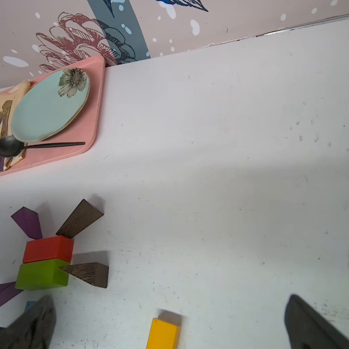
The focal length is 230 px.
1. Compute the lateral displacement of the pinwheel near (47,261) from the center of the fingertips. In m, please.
Just about 0.167 metres to the left.
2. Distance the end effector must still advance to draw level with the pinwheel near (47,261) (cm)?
16.5 centimetres ahead.
